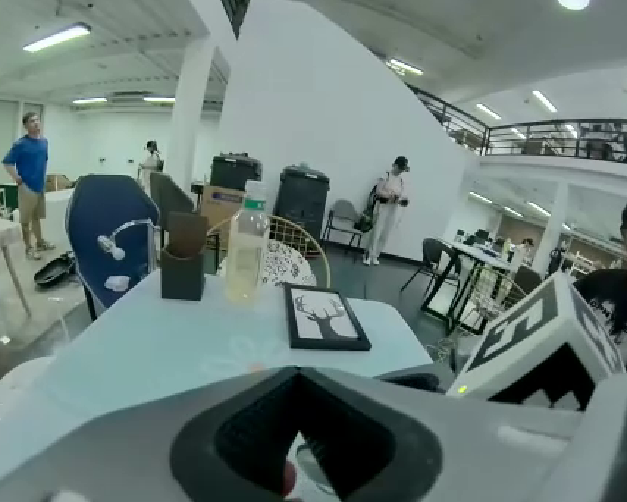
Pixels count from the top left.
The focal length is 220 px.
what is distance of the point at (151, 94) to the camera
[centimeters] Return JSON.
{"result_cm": 328.4}
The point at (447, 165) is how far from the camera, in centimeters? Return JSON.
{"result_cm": 321.5}
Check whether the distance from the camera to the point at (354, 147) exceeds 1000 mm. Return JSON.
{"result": true}
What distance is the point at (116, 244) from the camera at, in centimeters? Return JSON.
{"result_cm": 66.2}
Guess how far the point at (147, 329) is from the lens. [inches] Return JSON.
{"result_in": 11.1}
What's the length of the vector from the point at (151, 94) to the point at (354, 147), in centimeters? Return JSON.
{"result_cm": 420.5}
